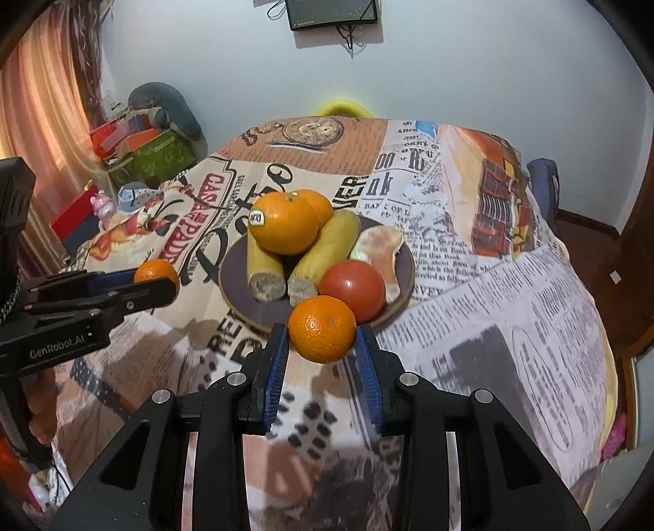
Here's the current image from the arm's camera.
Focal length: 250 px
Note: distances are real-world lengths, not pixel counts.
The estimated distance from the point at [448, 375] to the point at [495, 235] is 193 mm.
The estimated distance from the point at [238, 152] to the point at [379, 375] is 513 mm.
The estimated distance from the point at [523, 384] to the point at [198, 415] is 229 mm.
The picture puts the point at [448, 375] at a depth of 168 mm.
